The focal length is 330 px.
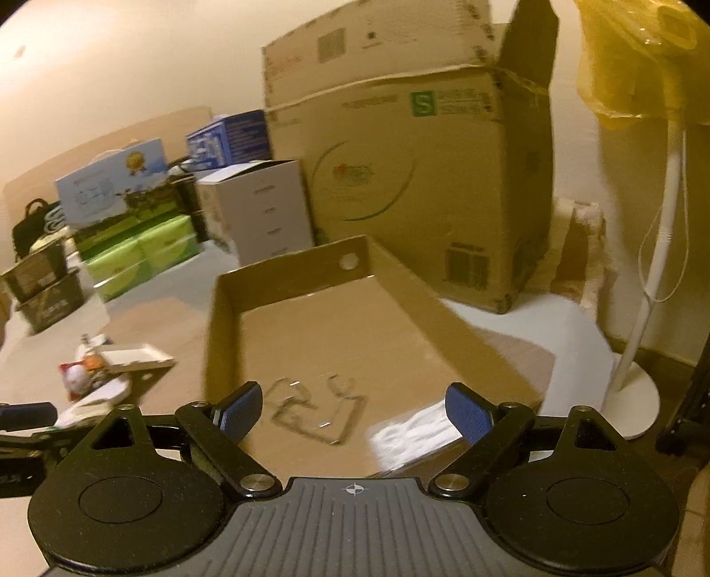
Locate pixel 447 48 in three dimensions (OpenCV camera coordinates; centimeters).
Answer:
(9.4, -25.5, 24.5)

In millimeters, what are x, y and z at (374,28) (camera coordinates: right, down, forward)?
(24, -322, 283)

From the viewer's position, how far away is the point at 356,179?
41.3cm

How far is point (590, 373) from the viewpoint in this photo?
0.294 m

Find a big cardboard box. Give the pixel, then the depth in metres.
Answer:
[408, 177], 0.359 metres

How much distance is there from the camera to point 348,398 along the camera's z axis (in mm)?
292

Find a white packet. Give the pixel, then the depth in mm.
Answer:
[412,435], 219 mm

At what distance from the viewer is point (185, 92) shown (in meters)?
1.467

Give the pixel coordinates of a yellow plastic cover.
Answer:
[643, 58]

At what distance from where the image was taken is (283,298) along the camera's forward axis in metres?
0.455

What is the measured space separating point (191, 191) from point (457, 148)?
66.8 cm

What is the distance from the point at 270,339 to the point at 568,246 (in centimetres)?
50.2

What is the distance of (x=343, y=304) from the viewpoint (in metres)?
0.428

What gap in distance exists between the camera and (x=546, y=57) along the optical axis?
29.2 cm

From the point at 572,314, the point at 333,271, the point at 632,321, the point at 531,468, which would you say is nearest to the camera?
the point at 531,468

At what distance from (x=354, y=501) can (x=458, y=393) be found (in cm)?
7.6

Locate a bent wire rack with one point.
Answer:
(320, 408)

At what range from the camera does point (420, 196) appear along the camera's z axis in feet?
1.184

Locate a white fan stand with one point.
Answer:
(634, 399)

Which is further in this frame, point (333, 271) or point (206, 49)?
point (206, 49)

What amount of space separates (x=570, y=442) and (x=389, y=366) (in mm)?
260

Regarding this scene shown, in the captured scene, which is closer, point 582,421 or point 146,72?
point 582,421

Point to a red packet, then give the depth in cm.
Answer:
[78,377], 31.2 cm
